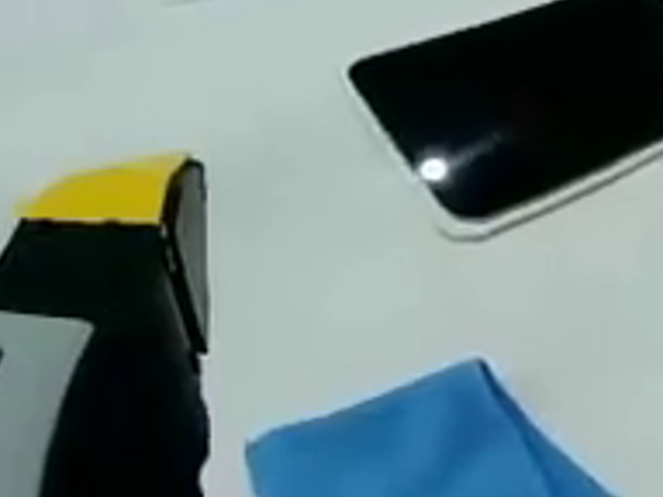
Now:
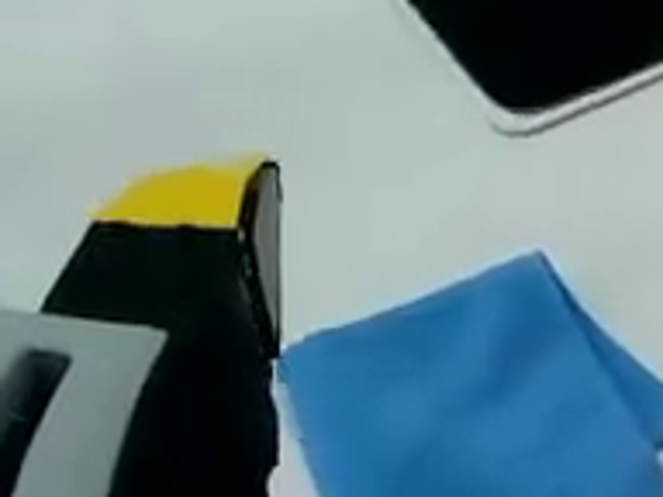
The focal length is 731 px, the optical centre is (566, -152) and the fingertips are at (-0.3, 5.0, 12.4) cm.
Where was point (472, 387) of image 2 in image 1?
[418, 478]
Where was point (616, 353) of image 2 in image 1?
[549, 451]
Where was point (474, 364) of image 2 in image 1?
[420, 458]
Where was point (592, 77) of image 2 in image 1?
[540, 182]
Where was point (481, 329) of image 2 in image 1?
[425, 429]
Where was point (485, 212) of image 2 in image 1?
[431, 318]
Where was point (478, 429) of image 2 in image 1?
out of view
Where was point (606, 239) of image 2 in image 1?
[545, 343]
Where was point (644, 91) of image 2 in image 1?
[590, 196]
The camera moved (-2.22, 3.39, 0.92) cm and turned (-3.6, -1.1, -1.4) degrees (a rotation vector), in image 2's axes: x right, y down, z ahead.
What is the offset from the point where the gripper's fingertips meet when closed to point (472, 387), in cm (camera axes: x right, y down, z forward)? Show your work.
Match in image 1: (418, 478)
Lens distortion: too large to triangulate
Depth ≈ 17.0 cm
Right of the camera ≈ -2.8 cm
Down from the camera ≈ 15.8 cm
Offset = (right, down, depth) - fingertips = (-2.8, 15.8, 17.0) - (-0.3, 5.0, 12.4) = (-2.5, 10.8, 4.6) cm
Between the fingers? no
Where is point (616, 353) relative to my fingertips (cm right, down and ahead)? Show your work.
Match in image 1: (549, 451)
Lens distortion: too large to triangulate
Depth ≈ 18.7 cm
Right of the camera ≈ 1.5 cm
Down from the camera ≈ 15.7 cm
Offset = (right, down, depth) - fingertips = (1.5, 15.7, 18.7) - (-0.3, 5.0, 12.4) = (1.8, 10.7, 6.3) cm
Between the fingers? no
